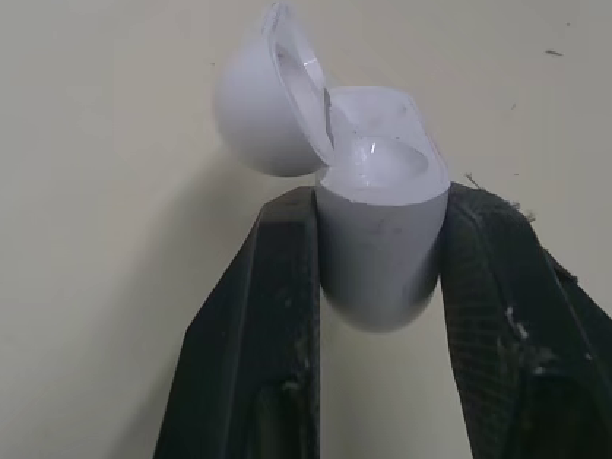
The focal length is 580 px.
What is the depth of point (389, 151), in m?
0.090
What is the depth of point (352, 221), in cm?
8.0
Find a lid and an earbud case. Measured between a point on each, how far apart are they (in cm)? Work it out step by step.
Lid: pixel (260, 107), depth ≈ 8.6 cm
Earbud case: pixel (368, 187), depth ≈ 8.1 cm
Offset in the image plane ≈ 2.0 cm
Depth offset = 8.6 - 8.1 = 0.5 cm
Distance = √(offset in the image plane² + depth offset²) = √(2.0² + 0.5²) = 2.1 cm
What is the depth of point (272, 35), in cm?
9.0
